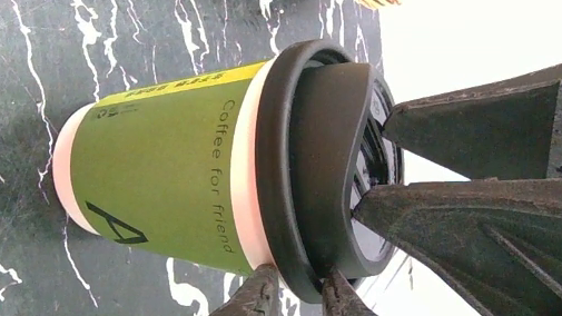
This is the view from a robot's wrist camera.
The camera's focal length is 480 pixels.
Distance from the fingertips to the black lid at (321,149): 4.1 cm.
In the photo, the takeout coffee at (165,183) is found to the left of the gripper.
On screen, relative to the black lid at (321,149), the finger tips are lower.
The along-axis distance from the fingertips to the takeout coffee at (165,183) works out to 2.3 cm.
